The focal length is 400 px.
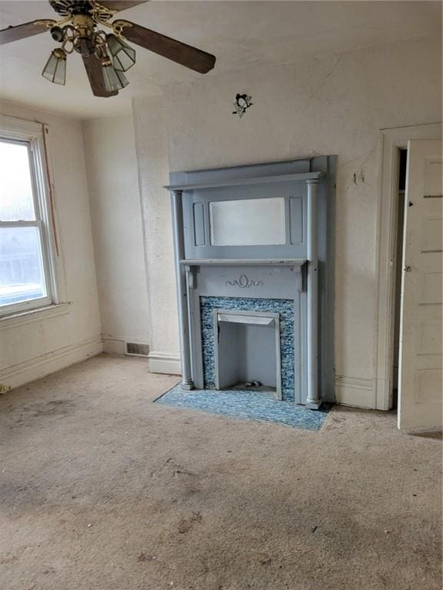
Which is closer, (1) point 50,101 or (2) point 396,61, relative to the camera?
(2) point 396,61

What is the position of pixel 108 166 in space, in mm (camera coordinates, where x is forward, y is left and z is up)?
(4164, 1160, 1327)

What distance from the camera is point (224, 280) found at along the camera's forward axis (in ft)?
10.6

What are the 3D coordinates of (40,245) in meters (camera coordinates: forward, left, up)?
(3.88, 1.74, 0.48)

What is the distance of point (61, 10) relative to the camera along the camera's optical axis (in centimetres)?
146

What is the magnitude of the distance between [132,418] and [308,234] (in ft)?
6.03

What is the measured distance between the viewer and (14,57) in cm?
256

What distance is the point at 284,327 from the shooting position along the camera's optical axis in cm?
307

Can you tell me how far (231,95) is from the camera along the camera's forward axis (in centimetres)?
301

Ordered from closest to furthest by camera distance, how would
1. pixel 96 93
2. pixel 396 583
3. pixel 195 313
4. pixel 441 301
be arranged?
pixel 396 583, pixel 96 93, pixel 441 301, pixel 195 313

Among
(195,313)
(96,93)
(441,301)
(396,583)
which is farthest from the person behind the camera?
(195,313)

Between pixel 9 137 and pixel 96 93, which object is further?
pixel 9 137

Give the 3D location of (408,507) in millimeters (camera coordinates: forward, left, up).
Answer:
(1958, -903, -1030)

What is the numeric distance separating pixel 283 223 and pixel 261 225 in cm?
17

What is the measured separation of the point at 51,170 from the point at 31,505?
9.78 feet

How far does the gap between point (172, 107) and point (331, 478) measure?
2873 mm

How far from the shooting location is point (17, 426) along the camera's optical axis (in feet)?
9.53

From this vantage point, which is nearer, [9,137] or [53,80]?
[53,80]

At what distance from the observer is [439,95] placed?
8.17ft

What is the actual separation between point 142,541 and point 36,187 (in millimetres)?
3221

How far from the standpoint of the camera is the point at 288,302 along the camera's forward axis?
9.93ft

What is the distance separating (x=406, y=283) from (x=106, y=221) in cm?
305

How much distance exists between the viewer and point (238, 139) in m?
3.04
